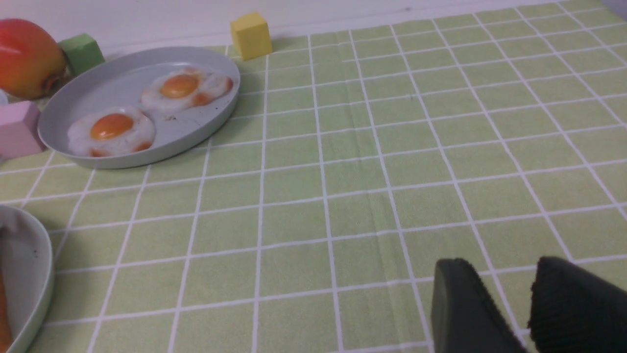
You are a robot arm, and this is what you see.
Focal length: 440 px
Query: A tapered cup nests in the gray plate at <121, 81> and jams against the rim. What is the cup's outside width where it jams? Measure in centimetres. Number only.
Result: 17.8
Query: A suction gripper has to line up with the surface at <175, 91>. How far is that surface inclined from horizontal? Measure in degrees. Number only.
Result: 9
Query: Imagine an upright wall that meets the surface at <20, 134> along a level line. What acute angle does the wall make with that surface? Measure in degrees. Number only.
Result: 1
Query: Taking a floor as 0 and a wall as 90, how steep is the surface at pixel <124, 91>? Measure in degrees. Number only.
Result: 2
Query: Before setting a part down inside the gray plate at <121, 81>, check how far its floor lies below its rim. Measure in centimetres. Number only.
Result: 1.6
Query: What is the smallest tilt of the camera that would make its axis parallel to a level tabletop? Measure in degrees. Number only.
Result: 42
